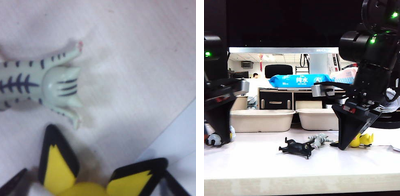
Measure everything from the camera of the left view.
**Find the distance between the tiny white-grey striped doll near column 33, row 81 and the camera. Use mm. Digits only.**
87

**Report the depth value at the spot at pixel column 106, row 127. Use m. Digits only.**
0.102

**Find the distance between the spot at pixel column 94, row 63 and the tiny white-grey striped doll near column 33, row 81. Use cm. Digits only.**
3.2

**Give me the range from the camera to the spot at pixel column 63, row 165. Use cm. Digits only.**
9.4

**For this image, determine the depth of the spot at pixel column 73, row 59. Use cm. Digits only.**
9.9

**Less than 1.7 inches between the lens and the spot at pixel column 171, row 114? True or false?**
False

